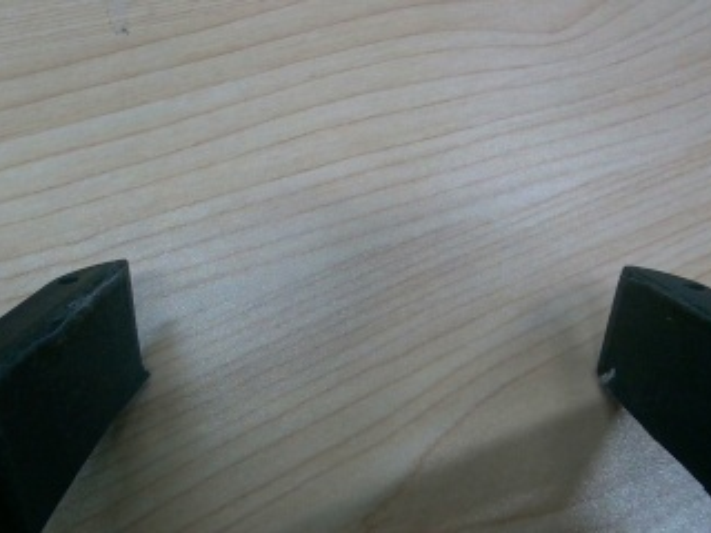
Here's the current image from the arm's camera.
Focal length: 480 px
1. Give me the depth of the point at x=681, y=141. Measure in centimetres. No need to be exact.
15 cm
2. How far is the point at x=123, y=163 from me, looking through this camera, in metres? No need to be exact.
0.13 m
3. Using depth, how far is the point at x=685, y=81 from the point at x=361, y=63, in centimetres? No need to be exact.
10 cm
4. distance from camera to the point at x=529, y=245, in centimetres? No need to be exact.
13 cm
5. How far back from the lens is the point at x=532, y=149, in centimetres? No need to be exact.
14 cm
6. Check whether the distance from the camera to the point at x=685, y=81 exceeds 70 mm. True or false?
True
